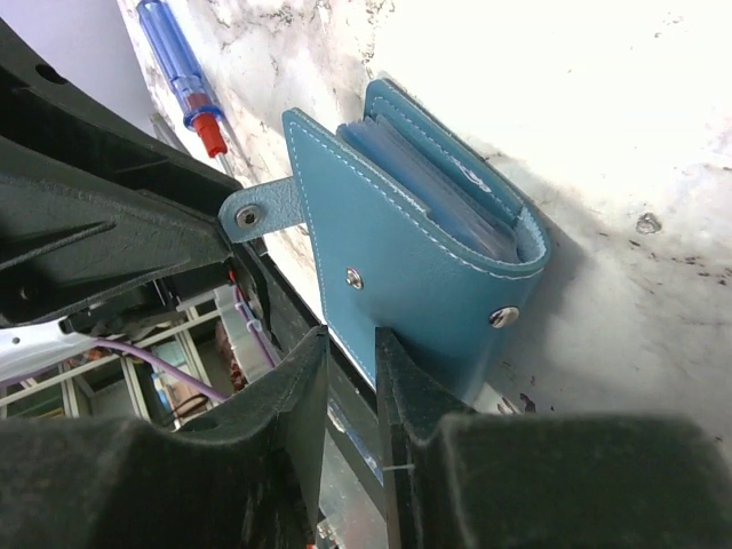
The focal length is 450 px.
What's the distance to point (397, 381) from the camera position, in m?
Answer:
0.10
Compute the norm of the vector from point (612, 251) to point (397, 381). Give it in m.
Answer:
0.05
What distance separates point (38, 119) from the camera, in m?
Answer:
0.15
Which is farther away in this picture, point (678, 408) or point (562, 344)?
Answer:
point (562, 344)
Not the pixel distance, the real one: how far is point (562, 344) from point (38, 119), in m?
Answer:
0.18
Work out how far point (29, 143) is from the camera's viewpoint. Give it in m.
Answer:
0.16
What's the camera's distance to point (261, 143), in m?
Answer:
0.24
Give me the depth of point (612, 251). Give it in m.
Answer:
0.08
